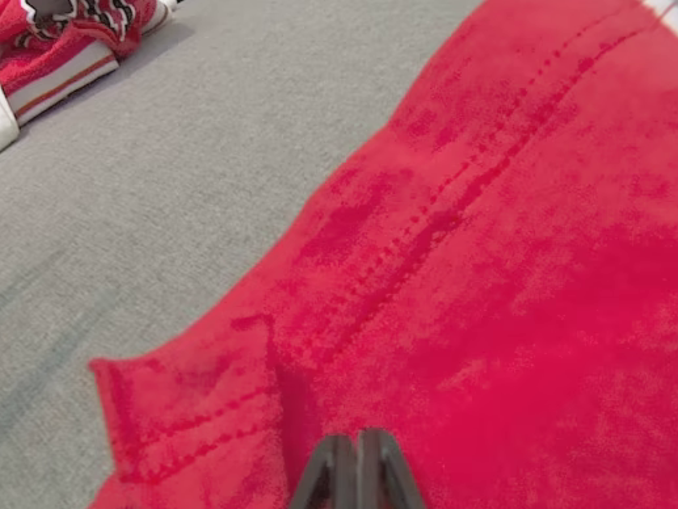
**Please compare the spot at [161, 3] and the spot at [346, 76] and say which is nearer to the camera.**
Looking at the spot at [161, 3] and the spot at [346, 76], what sits nearer the lens is the spot at [346, 76].

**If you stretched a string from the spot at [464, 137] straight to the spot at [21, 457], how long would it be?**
As the crow flies, the spot at [464, 137] to the spot at [21, 457] is 0.142 m.

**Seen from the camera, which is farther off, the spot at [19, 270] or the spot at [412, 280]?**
Of the pair the spot at [19, 270] and the spot at [412, 280], the one farther out is the spot at [19, 270].

